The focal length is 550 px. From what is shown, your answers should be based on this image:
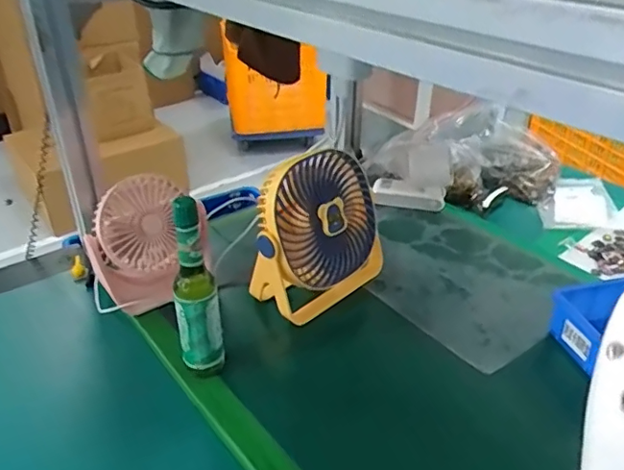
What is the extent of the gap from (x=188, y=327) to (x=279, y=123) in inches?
76.72

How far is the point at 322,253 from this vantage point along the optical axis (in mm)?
611

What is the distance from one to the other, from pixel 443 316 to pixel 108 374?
1.264 ft

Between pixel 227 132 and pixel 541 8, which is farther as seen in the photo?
pixel 227 132

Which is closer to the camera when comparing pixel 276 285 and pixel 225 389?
pixel 225 389

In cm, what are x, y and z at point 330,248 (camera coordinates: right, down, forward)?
(2.1, 1.5, 61.7)

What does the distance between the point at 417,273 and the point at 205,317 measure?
31.0 centimetres

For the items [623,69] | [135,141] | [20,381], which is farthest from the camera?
[135,141]

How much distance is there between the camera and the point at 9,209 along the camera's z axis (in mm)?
2129

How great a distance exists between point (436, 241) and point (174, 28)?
428mm

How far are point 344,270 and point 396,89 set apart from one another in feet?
1.44

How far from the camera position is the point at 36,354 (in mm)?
574

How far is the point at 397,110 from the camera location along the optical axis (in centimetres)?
98.8

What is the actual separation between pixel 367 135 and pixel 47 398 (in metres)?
0.71

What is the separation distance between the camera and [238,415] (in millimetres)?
522

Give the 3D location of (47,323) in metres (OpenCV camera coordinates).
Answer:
(-0.281, 0.094, 0.586)

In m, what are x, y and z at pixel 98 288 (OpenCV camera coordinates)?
(-0.253, 0.064, 0.653)

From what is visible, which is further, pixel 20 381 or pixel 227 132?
pixel 227 132

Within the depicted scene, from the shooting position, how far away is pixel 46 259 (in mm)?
726

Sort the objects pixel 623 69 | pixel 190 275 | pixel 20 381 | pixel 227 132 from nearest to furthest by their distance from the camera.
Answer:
1. pixel 623 69
2. pixel 190 275
3. pixel 20 381
4. pixel 227 132

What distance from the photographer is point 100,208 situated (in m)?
0.58

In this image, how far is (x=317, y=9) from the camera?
26.6cm

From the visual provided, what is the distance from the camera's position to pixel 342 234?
625 mm
